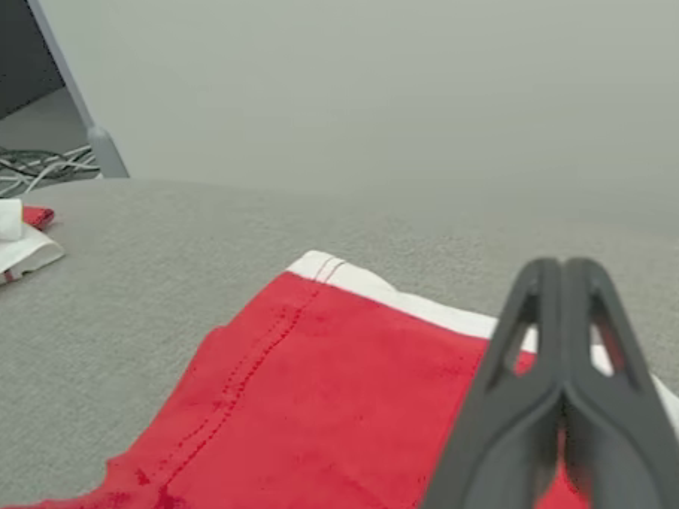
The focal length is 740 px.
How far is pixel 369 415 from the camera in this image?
0.725ft

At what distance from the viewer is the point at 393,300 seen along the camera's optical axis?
0.249 meters

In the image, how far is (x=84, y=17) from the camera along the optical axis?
1.050 meters

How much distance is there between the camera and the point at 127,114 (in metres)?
1.107

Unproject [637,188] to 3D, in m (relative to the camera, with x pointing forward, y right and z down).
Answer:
(0.637, 0.270, -0.062)

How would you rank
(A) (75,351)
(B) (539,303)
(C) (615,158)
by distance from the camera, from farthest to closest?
(C) (615,158) → (A) (75,351) → (B) (539,303)

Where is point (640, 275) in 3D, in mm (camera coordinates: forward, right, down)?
(331, 141, 10)

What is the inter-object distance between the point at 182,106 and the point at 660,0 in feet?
2.124

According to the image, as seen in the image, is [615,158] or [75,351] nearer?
[75,351]

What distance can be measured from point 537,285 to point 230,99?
0.892m

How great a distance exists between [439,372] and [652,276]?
162 mm

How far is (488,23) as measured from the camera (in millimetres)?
658

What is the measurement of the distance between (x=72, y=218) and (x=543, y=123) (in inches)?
15.24

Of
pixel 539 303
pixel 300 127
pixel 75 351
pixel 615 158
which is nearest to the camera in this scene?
pixel 539 303

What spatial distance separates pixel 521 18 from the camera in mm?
634

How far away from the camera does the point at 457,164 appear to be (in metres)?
0.767

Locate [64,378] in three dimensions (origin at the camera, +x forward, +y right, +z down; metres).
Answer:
(0.380, -0.118, 0.055)

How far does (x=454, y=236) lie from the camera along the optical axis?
16.74 inches

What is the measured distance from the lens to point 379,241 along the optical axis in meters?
0.436

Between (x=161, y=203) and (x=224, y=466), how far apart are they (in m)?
0.360

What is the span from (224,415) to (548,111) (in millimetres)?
510

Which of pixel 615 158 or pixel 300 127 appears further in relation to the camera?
pixel 300 127
